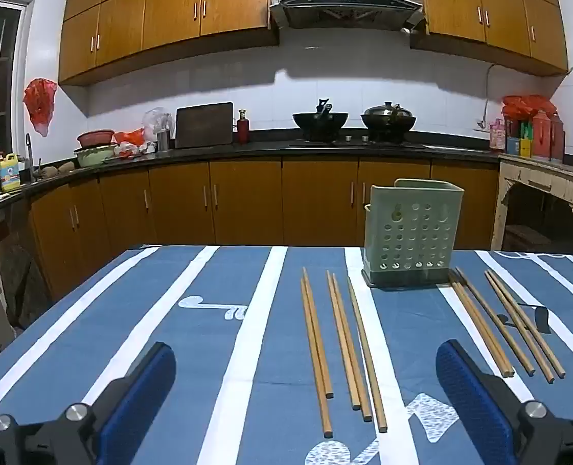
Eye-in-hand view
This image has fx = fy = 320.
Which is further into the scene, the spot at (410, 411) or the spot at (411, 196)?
spot at (411, 196)
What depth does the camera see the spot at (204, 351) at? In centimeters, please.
30.6
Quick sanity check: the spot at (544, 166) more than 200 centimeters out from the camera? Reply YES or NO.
NO
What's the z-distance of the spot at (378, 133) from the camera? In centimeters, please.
171.1
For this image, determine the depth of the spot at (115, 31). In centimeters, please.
159.5
